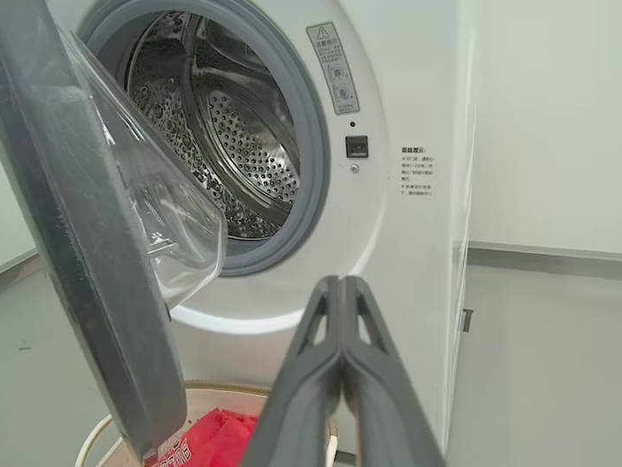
(1) Hey, which is nearer the camera, pixel x=126, y=22 or pixel x=515, y=33?
Solution: Going with pixel x=126, y=22.
(2) Can you see whether pixel x=570, y=312 or pixel x=289, y=282 is farther from the camera?
Solution: The farther one is pixel x=570, y=312.
(3) What depth would a depth sensor at the camera report for pixel x=121, y=388? Measure in m.
Solution: About 0.224 m from the camera.
(4) Looking at this photo, what's the depth of pixel x=353, y=228? Measure in m.
Solution: Pixel x=353, y=228 sits about 0.463 m away.
(5) Tell me how far into the scene pixel x=30, y=290 sits, measured from the camera. Measure in m.
Solution: Somewhere near 1.293 m.
